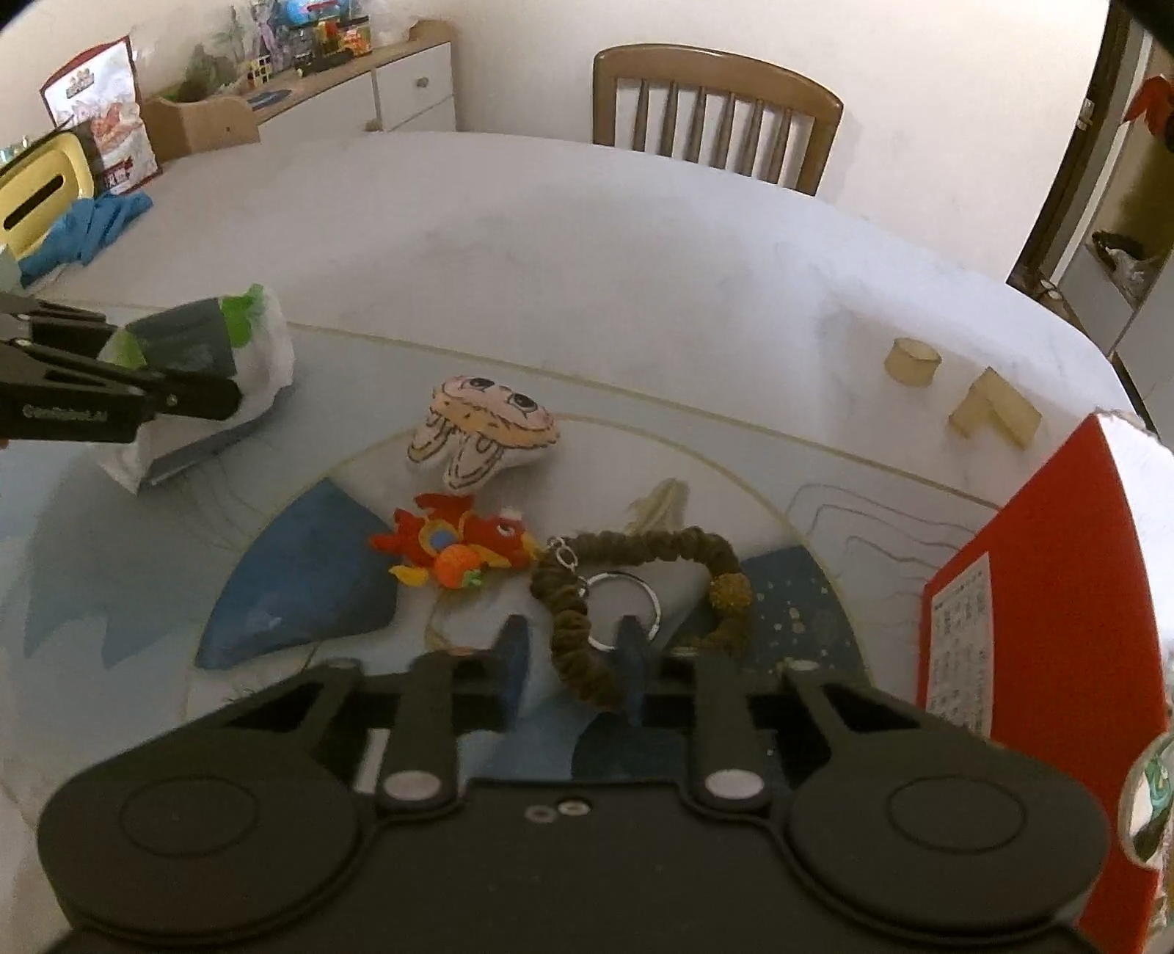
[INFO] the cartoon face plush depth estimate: 19.2 centimeters
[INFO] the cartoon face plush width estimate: 4.3 centimeters
